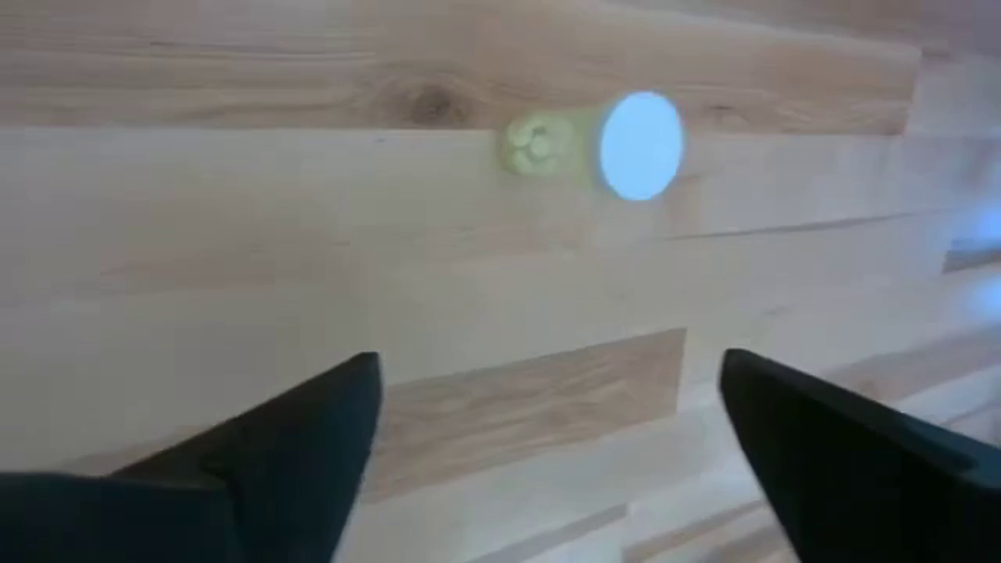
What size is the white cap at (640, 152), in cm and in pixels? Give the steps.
True size ≈ 2.5 cm
Endpoints: (640, 93), (640, 199)
Size in pixels = 199 − 93 = 106 px
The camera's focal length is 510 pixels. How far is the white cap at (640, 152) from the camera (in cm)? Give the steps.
Depth = focal length × true size / size in pixels = 510 × 2.5 / 106 = 12.0 cm
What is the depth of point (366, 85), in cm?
15.1
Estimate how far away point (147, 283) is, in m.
0.140
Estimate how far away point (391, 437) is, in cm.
18.6
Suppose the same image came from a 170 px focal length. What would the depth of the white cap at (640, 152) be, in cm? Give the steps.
Depth = focal length × true size / size in pixels = 170 × 2.5 / 106 = 4.0 cm
